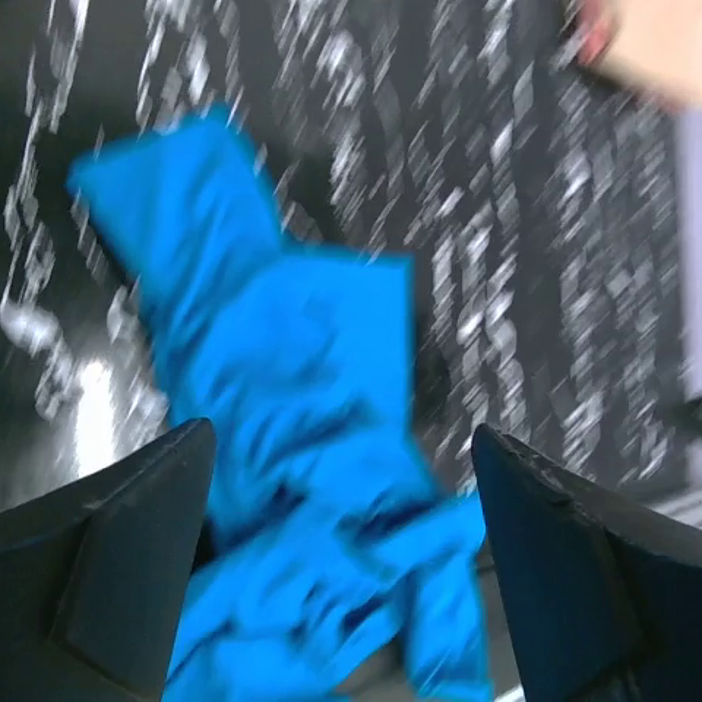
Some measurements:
gripper pushed 90 mm where it points... still short of the fabric at x=281, y=342? Answer yes or no.
Yes.
Looking at the gripper, is the fabric at x=281, y=342 off to its left or its right?
left
